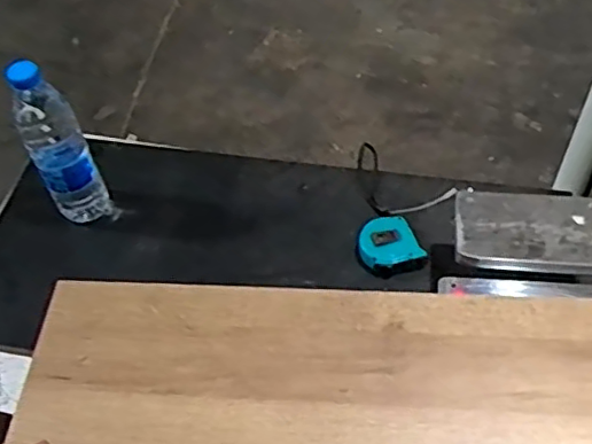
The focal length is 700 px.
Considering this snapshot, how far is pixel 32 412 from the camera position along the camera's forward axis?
658 mm

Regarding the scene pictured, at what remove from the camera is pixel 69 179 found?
0.833 meters

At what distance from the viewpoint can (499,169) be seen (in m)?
2.116

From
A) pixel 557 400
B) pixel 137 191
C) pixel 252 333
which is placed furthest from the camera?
pixel 137 191

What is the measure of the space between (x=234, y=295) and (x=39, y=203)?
1.066 ft

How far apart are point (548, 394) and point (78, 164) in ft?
1.873

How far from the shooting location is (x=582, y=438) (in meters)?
0.605

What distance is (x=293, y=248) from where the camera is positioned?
2.760ft

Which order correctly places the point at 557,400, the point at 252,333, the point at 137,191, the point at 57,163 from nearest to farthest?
1. the point at 557,400
2. the point at 252,333
3. the point at 57,163
4. the point at 137,191

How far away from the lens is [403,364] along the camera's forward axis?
2.172 feet

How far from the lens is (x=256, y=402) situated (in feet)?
2.115

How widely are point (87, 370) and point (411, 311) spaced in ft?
1.062

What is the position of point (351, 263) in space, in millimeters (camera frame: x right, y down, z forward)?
(66, 49, 830)

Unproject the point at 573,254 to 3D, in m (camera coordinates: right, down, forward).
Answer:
(0.287, 0.033, 0.721)

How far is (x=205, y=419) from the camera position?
0.635 metres

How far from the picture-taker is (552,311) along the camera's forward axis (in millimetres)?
685

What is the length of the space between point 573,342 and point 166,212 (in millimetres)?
509

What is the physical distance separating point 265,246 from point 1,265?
32.4 cm

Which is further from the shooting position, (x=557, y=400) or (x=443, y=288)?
(x=443, y=288)

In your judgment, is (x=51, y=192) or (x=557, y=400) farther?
(x=51, y=192)

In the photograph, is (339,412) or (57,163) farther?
(57,163)

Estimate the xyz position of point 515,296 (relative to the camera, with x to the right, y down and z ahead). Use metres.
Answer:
(0.221, 0.075, 0.700)

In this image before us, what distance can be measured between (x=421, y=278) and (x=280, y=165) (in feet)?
0.788
